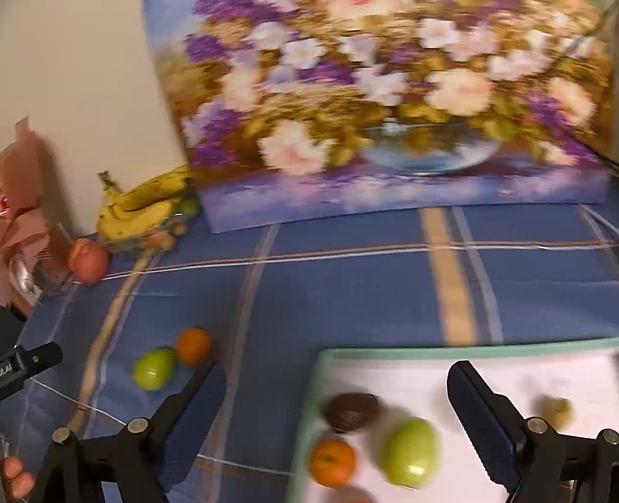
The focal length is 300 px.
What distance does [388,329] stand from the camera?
9.64 inches

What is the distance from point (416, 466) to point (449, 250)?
21.9 cm

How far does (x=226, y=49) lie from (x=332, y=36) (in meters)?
0.12

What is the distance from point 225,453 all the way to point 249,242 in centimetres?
25.8

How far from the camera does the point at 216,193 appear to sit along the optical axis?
1.289 ft

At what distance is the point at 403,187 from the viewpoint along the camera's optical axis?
34.4 cm

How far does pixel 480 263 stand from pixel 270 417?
0.809 ft

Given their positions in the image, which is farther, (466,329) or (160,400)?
(160,400)

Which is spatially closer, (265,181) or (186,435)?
(186,435)

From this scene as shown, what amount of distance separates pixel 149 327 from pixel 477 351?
13.94 inches

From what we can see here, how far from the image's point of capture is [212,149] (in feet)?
1.18

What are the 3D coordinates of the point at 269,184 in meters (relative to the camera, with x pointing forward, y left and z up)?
(0.374, 0.051, 0.085)

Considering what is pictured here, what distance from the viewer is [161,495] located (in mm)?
42

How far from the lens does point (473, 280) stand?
0.25 metres

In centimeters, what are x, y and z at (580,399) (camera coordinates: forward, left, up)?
(14.5, -21.9, -11.5)

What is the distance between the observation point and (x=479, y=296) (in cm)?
23.9

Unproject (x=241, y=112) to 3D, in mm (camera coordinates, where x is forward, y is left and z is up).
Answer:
(328, 83, 167)

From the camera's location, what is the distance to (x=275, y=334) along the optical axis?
27.5 centimetres

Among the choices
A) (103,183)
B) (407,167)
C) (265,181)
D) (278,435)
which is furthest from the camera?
(103,183)

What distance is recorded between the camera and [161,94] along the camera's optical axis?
1.243 ft

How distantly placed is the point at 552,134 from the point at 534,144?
0.105 ft

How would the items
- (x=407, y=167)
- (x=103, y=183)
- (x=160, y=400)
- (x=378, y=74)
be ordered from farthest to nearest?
(x=103, y=183) > (x=407, y=167) > (x=378, y=74) > (x=160, y=400)

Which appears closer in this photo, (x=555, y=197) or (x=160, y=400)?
(x=160, y=400)
